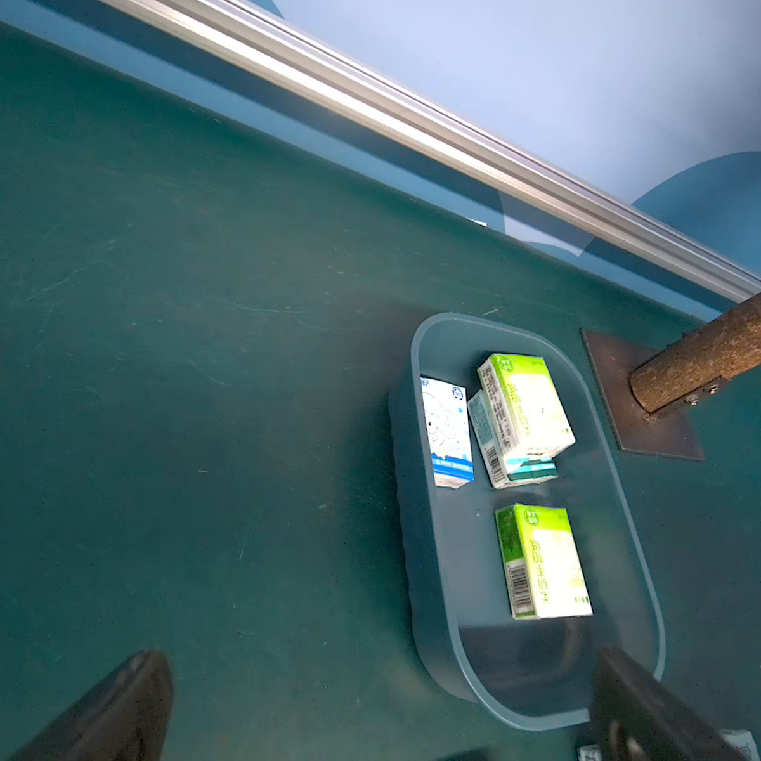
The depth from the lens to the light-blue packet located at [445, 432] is 300 mm.
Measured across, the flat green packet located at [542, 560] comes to 55 mm.
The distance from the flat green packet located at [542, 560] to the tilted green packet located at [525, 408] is 97 mm.
